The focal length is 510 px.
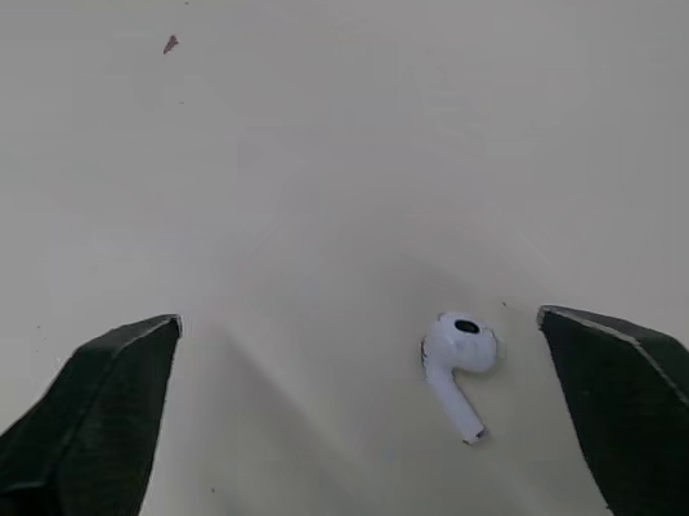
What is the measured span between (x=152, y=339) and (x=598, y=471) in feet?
0.258

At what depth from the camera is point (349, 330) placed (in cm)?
12.7

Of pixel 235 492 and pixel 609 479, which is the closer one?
pixel 609 479

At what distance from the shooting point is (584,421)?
0.087 metres

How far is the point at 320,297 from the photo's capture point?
0.424 feet

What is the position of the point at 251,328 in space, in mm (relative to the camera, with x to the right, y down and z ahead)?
(-24, 18, 127)

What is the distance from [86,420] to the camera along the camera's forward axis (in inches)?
2.40

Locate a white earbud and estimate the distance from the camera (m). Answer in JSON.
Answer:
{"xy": [459, 366], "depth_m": 0.123}

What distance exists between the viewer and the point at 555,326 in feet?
0.321

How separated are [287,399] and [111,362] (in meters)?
0.059

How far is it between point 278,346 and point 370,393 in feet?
0.084

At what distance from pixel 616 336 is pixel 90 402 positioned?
0.251 feet

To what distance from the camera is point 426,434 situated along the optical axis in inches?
4.72

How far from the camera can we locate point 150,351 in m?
0.085

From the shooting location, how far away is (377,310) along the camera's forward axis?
0.420 ft

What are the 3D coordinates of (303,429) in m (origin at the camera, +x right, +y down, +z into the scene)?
(-0.010, 0.042, 0.120)

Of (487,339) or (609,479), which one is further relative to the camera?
(487,339)
